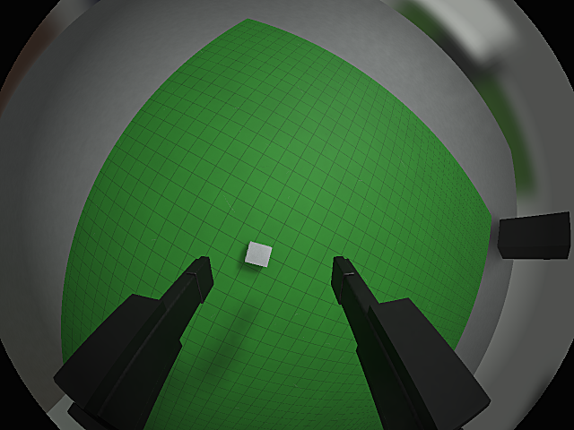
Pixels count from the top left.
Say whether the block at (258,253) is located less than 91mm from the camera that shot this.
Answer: No
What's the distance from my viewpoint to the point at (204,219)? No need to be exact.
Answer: About 225mm from the camera.
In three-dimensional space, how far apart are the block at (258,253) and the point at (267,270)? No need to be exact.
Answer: They're about 33mm apart.
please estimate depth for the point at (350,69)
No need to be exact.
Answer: Roughly 303mm from the viewpoint.
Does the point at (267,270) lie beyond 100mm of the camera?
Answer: Yes
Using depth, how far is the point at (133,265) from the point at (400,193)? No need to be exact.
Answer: Roughly 425mm in a straight line.
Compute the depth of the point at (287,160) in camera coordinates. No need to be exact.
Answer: Roughly 254mm.
